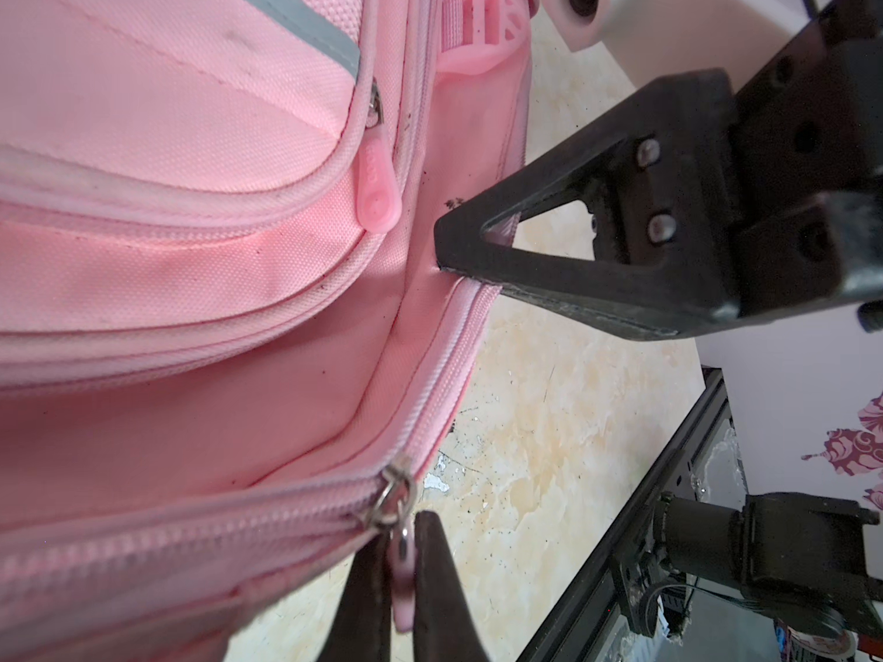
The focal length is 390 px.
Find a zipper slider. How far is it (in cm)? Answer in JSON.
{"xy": [378, 191], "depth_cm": 12.6}
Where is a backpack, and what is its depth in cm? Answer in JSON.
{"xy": [156, 339], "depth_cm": 9.0}
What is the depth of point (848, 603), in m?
0.266
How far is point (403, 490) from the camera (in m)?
0.092
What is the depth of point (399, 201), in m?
0.131
